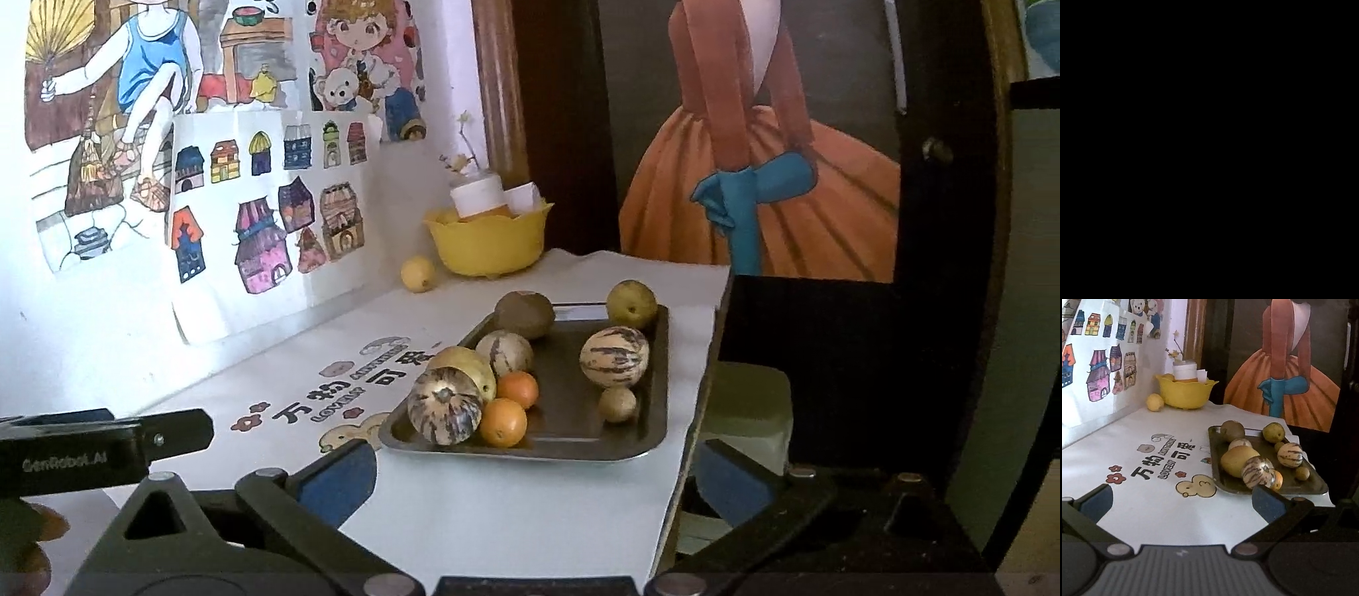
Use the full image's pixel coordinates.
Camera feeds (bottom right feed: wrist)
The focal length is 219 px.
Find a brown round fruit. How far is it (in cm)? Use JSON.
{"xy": [1233, 431], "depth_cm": 47.8}
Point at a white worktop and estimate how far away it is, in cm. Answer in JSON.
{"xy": [1133, 512], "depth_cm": 25.5}
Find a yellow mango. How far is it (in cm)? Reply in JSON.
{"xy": [1235, 460], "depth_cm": 33.3}
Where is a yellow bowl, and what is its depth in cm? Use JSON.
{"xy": [1186, 395], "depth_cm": 68.3}
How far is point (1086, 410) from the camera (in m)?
0.409
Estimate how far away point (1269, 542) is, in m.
0.060
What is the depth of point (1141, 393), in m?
0.667
